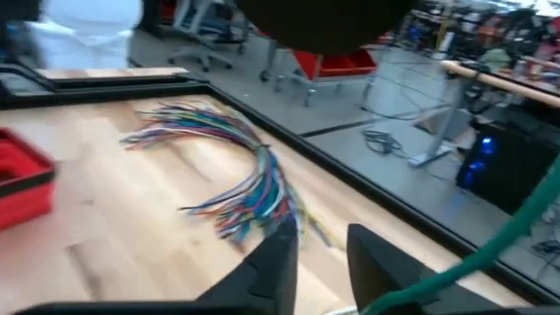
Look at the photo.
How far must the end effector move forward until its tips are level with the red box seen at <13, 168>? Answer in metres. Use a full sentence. The axial distance from the jaws to the red box seen at <13, 168> is 0.236 m.
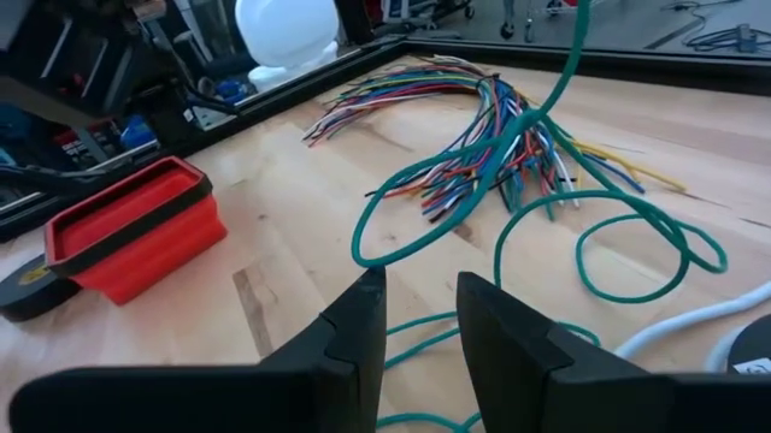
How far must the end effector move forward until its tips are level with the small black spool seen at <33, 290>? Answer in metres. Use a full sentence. The axial distance from the jaws to the small black spool seen at <33, 290> is 0.167 m.
